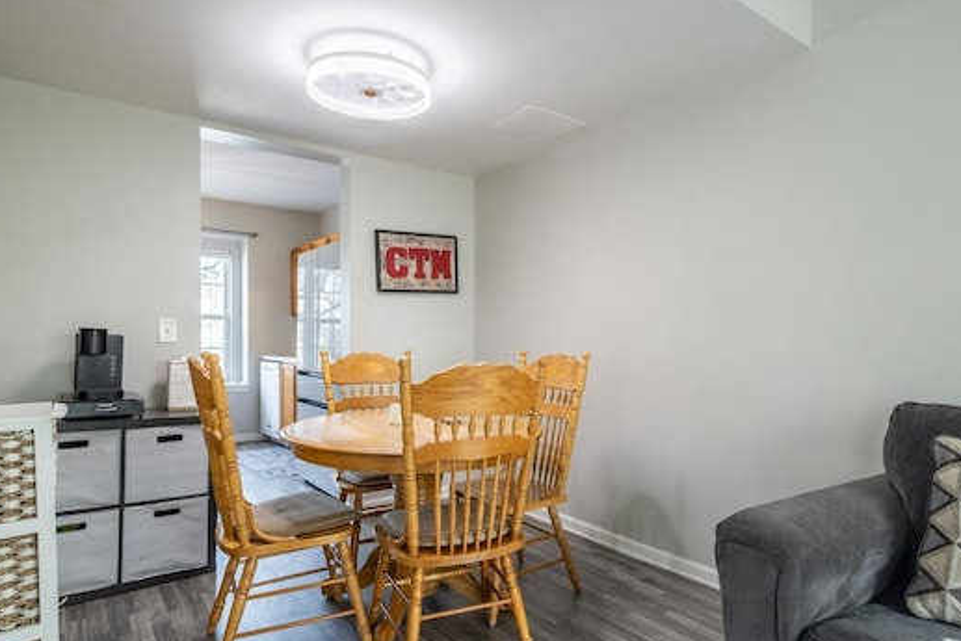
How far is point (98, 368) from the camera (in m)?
2.689
